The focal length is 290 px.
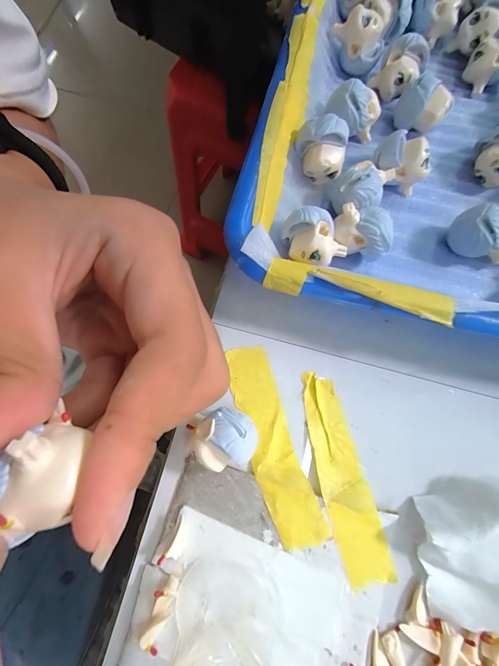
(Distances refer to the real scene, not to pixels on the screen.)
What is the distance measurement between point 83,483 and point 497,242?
17.6 cm

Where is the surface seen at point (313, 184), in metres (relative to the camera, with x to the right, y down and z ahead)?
(0.033, -0.077, 0.152)

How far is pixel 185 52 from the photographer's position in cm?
49.6

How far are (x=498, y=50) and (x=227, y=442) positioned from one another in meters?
0.244

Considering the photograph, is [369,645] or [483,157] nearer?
[369,645]

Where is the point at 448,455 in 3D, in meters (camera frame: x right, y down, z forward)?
(0.090, 0.055, 0.132)

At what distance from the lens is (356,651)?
0.362 feet

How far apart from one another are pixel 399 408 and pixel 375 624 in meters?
0.084

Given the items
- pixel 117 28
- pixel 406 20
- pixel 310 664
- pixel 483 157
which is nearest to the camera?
pixel 310 664

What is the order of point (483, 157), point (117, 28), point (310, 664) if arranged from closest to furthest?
1. point (310, 664)
2. point (483, 157)
3. point (117, 28)

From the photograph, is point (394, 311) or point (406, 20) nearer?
point (394, 311)

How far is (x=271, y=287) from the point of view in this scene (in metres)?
0.119

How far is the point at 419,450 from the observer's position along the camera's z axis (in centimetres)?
13.3

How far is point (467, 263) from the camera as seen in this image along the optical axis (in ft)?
0.489

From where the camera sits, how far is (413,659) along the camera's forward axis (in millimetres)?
113

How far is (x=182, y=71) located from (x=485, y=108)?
0.551 meters

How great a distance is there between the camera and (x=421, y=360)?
0.138 m

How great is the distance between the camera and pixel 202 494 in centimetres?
12.2

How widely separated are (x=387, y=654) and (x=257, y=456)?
0.084 meters

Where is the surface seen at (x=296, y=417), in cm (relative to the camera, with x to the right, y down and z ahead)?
(2.1, 3.8, 13.3)

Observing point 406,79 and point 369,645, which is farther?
point 406,79

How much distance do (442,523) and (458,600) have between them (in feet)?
0.101

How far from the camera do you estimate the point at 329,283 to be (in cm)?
11.5
